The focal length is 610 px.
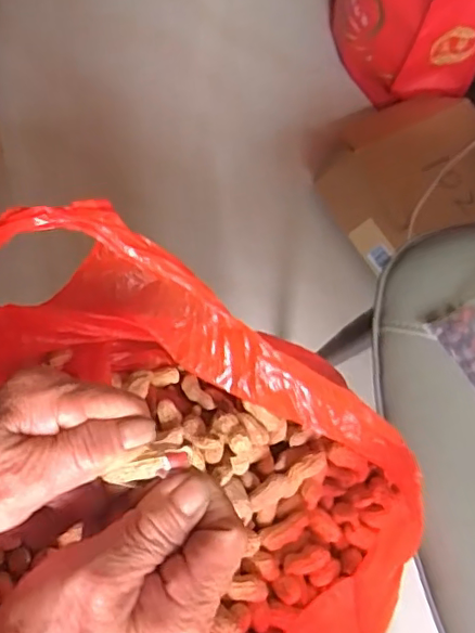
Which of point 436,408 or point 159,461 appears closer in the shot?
point 159,461

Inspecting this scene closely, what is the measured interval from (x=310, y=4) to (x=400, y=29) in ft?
0.948

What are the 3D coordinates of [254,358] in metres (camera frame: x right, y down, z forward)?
(0.008, 0.025, 0.359)

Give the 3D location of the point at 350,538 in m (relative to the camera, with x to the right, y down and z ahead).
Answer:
(0.070, 0.141, 0.393)

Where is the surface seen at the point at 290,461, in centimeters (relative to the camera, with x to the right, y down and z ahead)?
(3.1, 9.1, 38.5)

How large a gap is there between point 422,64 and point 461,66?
0.209 feet

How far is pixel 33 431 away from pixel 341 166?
0.865 metres

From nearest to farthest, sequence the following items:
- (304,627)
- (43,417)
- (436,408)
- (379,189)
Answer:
(43,417) < (304,627) < (436,408) < (379,189)

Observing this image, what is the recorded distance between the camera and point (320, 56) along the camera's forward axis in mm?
1217

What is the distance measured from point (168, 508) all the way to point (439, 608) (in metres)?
0.303

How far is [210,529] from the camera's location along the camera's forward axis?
0.237 metres

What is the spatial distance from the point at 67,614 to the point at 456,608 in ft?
1.089

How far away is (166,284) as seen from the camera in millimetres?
374

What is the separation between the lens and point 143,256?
32.2cm

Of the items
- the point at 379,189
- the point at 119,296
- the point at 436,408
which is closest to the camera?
the point at 119,296

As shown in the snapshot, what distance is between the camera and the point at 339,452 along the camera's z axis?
395 millimetres

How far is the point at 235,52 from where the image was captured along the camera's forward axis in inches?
45.38

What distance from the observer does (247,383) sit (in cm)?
36.7

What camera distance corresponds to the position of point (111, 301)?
36.9 cm

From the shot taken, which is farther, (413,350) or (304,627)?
(413,350)

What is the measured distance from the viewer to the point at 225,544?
0.231 meters

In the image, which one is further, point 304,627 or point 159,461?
point 304,627

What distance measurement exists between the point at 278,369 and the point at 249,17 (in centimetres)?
99.9
